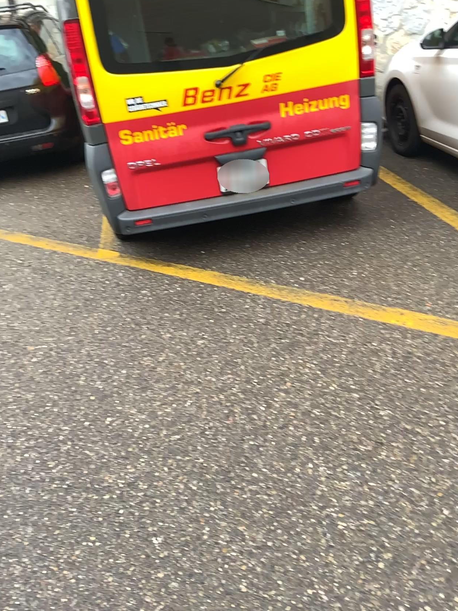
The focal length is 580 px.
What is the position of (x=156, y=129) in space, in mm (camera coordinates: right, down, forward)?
(-428, -1029, 3381)

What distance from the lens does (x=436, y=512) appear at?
1827 millimetres

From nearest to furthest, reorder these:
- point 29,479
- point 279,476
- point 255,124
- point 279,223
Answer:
1. point 279,476
2. point 29,479
3. point 255,124
4. point 279,223

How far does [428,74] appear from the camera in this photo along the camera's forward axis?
164 inches

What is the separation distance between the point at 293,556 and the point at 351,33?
2812mm

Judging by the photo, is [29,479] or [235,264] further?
[235,264]

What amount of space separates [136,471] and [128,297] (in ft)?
4.62

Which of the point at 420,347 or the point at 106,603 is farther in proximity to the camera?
the point at 420,347

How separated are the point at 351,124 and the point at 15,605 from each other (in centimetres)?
303

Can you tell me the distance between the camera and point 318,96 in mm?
3450

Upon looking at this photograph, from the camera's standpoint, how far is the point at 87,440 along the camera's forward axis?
2.35 metres

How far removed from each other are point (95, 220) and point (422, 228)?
242 centimetres

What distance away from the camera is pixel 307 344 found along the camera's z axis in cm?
273

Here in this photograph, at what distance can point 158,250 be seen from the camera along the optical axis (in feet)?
12.9

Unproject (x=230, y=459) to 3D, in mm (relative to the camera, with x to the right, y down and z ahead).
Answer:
(5, 561, 2152)

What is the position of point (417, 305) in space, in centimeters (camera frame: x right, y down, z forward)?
(93, 0, 288)

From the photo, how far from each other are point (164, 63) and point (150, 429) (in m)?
2.07

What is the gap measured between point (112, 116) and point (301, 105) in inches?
44.2

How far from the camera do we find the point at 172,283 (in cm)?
348

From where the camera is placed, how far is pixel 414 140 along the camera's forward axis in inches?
192

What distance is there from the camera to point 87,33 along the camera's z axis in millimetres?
3159

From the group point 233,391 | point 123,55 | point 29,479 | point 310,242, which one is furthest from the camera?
point 310,242
